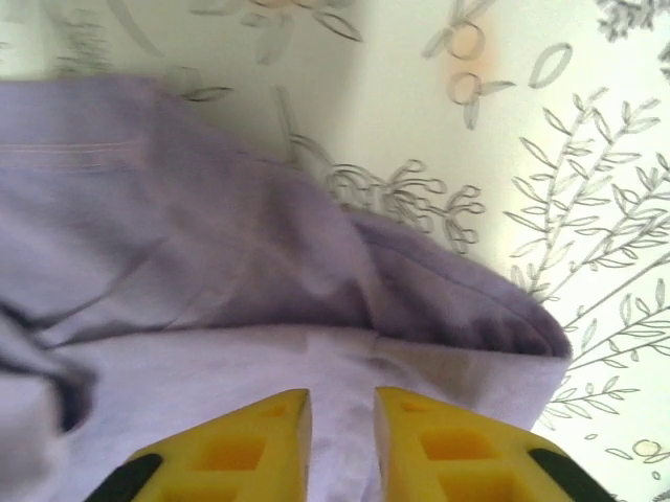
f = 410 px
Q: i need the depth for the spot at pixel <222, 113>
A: approx. 9.6 centimetres
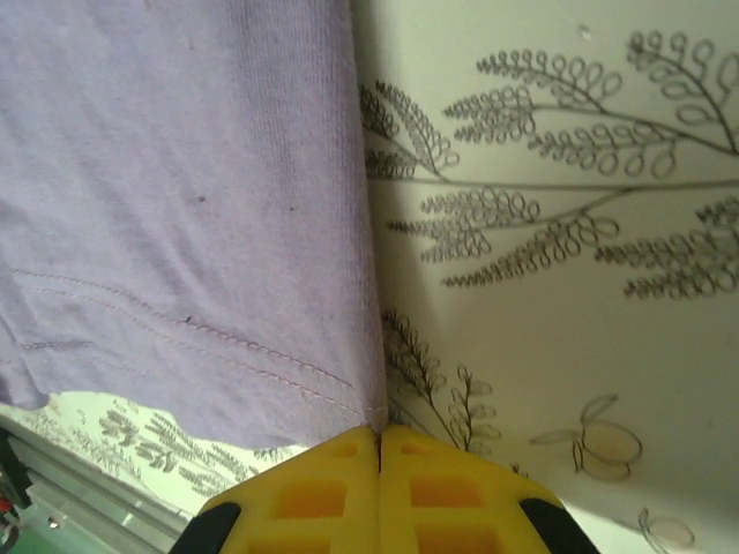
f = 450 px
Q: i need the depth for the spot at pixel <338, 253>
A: approx. 8.7 centimetres
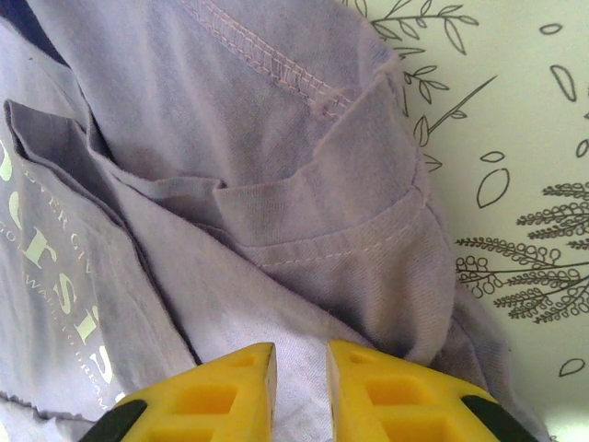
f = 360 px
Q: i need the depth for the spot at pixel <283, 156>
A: approx. 10.1 centimetres
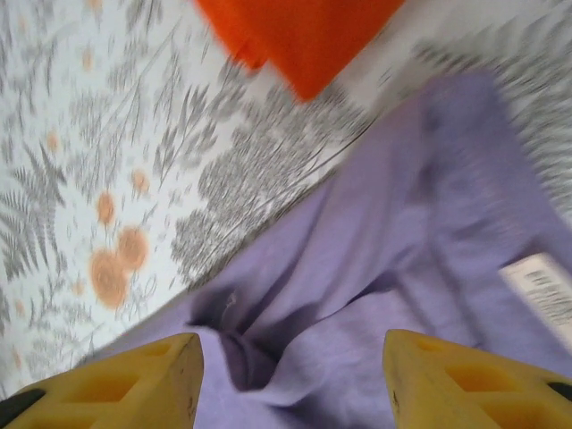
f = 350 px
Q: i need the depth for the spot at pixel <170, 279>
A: approx. 23.5 centimetres
